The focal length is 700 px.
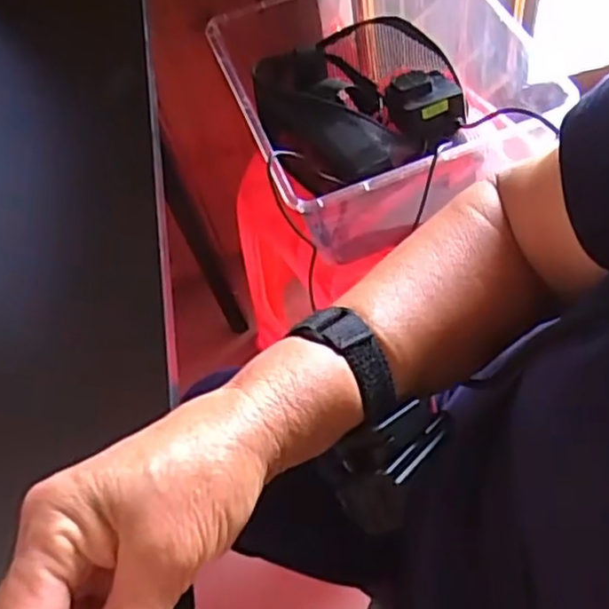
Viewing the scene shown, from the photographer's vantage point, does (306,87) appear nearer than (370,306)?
No

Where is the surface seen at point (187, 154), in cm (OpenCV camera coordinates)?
(-16.6, -22.1, 103.9)

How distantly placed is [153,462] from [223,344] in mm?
1017

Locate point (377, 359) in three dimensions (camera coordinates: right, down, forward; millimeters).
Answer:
(35, 25, 326)

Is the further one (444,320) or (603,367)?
(444,320)

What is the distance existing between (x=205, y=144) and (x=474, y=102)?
40.3 cm

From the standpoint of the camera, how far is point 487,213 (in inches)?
14.45

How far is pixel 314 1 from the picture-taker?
806 millimetres

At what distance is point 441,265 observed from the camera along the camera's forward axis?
13.91 inches

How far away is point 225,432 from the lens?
282 millimetres

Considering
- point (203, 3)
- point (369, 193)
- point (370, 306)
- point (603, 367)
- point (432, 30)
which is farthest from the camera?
point (432, 30)

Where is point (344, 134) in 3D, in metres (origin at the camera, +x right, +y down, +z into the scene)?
(0.046, -0.187, 0.758)

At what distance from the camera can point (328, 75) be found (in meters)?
0.840

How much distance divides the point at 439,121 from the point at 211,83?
13.90 inches

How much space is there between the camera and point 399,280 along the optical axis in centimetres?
35.4

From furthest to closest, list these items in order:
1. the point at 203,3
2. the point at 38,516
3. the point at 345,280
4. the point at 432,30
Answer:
the point at 432,30 > the point at 203,3 > the point at 345,280 > the point at 38,516

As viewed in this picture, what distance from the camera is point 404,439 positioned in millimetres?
325

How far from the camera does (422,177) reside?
630mm

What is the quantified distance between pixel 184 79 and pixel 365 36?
0.261 m

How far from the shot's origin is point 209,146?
1.052 meters

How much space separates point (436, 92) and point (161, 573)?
661 mm

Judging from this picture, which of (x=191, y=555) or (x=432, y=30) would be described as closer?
(x=191, y=555)
